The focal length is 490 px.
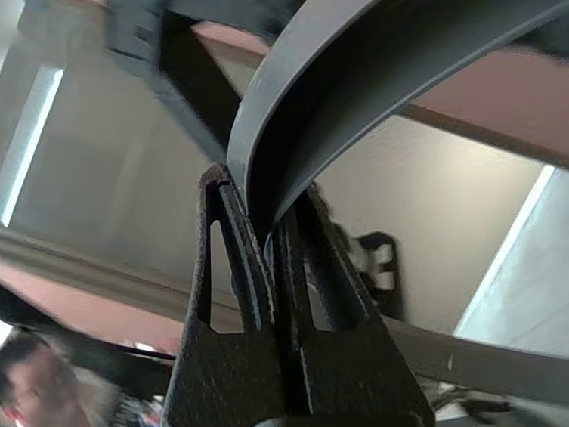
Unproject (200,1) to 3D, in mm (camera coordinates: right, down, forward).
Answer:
(-63, -158, 355)

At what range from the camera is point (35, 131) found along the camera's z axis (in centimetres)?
104.3

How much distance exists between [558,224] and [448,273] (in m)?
0.336

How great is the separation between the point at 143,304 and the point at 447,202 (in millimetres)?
778

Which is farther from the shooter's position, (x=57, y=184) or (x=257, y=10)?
(x=57, y=184)

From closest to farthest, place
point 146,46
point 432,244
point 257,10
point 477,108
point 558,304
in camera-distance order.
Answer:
1. point 257,10
2. point 146,46
3. point 477,108
4. point 558,304
5. point 432,244

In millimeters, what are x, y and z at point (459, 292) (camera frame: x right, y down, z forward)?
(462, 211, 1387)

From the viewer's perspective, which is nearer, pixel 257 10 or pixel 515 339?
pixel 257 10

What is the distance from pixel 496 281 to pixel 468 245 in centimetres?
12.4

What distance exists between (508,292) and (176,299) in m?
0.760

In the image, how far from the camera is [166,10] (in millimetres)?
378

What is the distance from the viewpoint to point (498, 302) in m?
1.184

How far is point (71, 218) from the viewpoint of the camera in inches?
45.02

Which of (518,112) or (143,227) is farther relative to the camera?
(143,227)

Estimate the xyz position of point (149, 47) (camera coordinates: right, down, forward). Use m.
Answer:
(-0.119, -0.147, 0.416)

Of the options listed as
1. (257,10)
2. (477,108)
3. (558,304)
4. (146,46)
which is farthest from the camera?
(558,304)

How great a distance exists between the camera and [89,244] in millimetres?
1174

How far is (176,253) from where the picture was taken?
1.212 m

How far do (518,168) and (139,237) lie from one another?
35.68 inches

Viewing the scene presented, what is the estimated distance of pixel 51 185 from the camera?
1.107 metres

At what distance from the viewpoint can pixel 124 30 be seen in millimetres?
409

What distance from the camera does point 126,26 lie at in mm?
404

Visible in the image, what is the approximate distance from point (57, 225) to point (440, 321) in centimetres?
106.2
